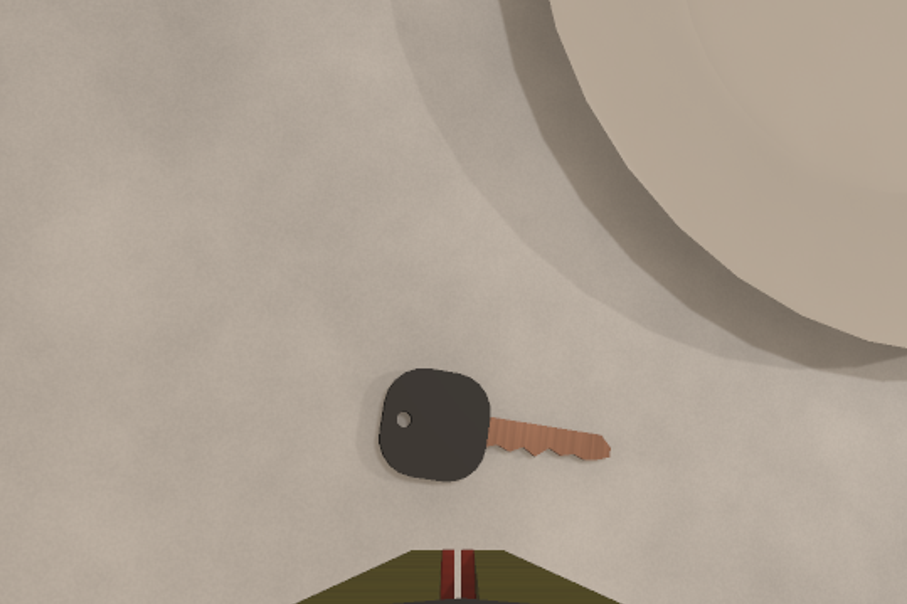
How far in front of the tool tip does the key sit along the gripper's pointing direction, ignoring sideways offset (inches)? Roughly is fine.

4 inches

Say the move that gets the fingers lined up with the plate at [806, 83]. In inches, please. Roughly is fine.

right 4 inches, up 3 inches

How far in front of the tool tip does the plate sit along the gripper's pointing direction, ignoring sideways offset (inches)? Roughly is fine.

6 inches

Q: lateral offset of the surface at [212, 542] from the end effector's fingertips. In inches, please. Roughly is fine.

left 2 inches

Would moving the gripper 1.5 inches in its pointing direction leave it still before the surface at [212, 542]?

yes

